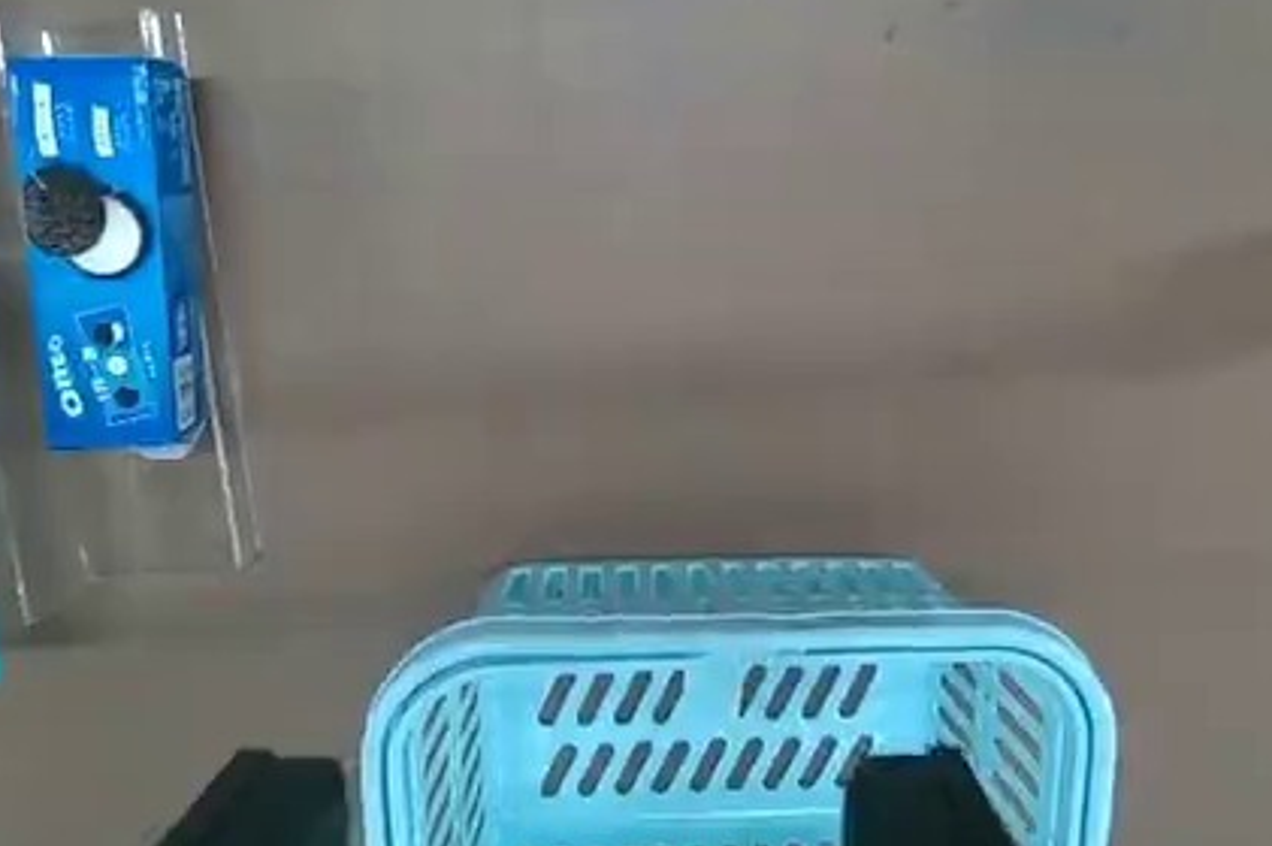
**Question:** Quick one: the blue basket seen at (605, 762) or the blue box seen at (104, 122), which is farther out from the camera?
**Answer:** blue basket

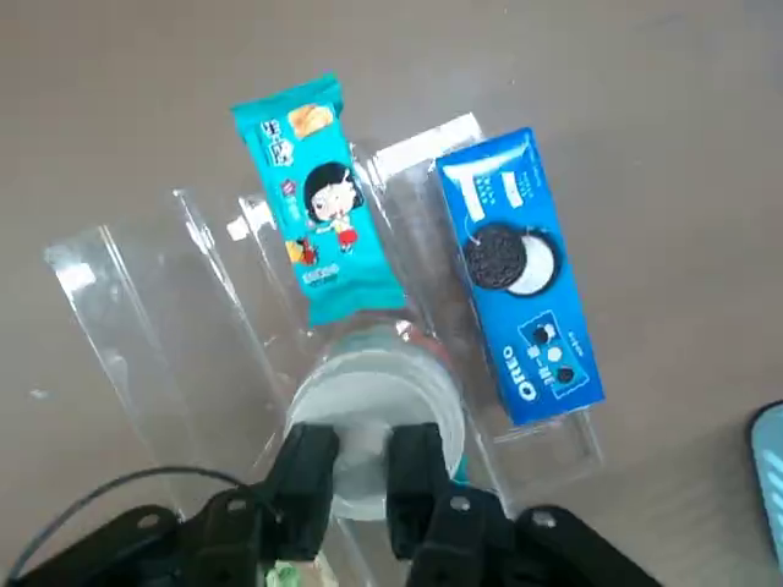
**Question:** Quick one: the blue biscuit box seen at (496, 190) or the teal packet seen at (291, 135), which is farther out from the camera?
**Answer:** blue biscuit box

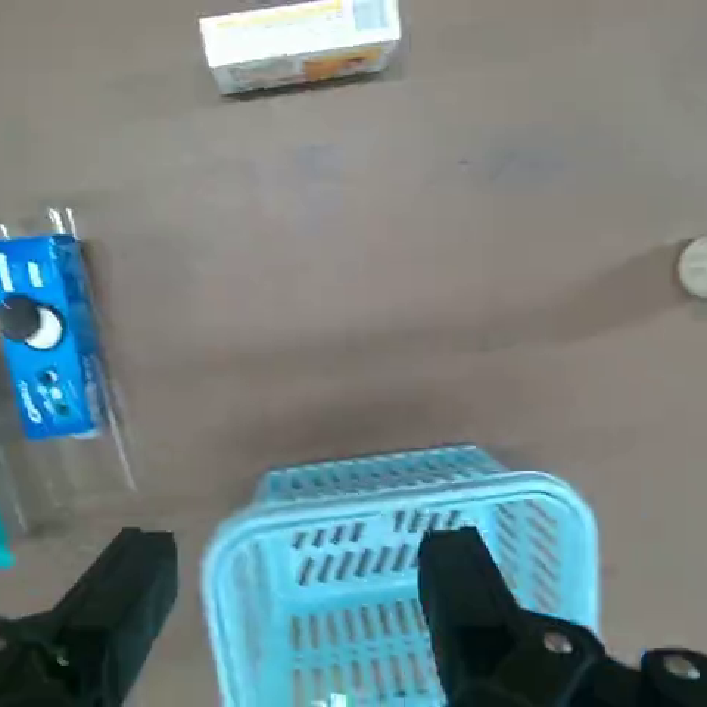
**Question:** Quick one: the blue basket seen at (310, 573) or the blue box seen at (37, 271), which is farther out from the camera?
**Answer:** blue basket

